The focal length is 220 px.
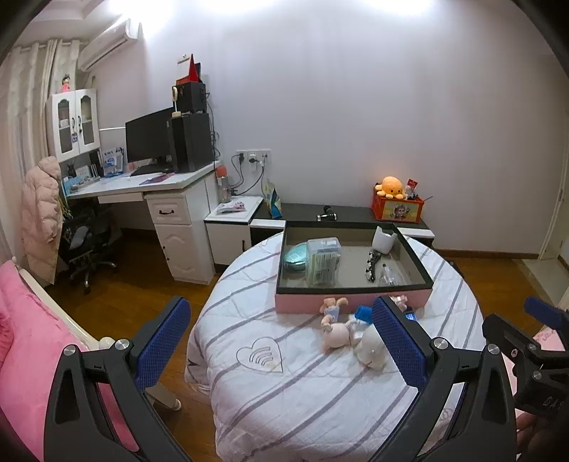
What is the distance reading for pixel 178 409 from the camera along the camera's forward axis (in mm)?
676

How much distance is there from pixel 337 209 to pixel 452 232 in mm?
1103

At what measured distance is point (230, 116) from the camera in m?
1.354

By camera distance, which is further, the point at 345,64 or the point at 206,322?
the point at 345,64

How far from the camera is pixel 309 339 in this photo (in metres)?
0.307

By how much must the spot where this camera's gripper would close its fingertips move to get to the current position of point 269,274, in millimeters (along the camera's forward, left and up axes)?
(317, 22, -48)

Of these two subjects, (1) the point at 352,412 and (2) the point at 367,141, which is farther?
(2) the point at 367,141

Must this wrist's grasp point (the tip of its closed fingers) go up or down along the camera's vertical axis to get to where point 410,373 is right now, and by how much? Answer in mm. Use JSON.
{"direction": "down", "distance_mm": 19}

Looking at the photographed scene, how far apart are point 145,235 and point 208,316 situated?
2.140 metres

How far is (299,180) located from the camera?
1507 mm

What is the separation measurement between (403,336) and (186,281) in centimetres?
157.4

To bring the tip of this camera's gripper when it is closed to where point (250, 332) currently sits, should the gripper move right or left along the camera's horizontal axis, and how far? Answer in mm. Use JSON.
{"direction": "left", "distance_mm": 45}

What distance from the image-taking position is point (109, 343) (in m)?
0.410

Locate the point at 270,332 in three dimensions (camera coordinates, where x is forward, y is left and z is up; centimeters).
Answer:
(32.0, 1.4, -15.5)

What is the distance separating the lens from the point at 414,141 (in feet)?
4.018

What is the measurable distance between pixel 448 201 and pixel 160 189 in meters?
2.041

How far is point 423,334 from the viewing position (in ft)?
0.226

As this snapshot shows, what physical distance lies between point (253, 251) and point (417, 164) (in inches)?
55.74

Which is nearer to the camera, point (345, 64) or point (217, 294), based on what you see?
point (217, 294)

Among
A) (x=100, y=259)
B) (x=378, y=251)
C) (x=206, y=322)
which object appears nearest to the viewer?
(x=206, y=322)

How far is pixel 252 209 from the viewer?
142.0 cm

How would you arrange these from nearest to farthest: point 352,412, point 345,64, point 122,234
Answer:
1. point 352,412
2. point 345,64
3. point 122,234

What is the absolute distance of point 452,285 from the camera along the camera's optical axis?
367 millimetres

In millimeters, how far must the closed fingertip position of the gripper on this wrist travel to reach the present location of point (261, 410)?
205

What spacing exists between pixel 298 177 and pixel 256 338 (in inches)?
52.25

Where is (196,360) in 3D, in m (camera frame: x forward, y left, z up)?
(0.374, 0.171, -0.260)

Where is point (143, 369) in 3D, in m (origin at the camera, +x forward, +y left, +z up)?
(0.057, 0.050, -0.049)
